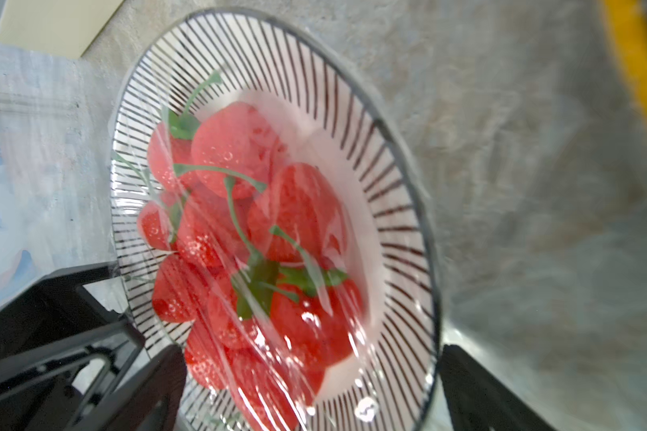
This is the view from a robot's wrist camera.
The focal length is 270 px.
<question>distance gripper fingertips→the strawberry seen at [237, 142]?</question>
<answer>About 90 mm.</answer>
<question>distance gripper fingertips→the plastic wrap seen at [271, 233]?</question>
<answer>About 48 mm.</answer>
<question>distance gripper fingertips→the striped plate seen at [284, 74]?</question>
<answer>About 108 mm.</answer>
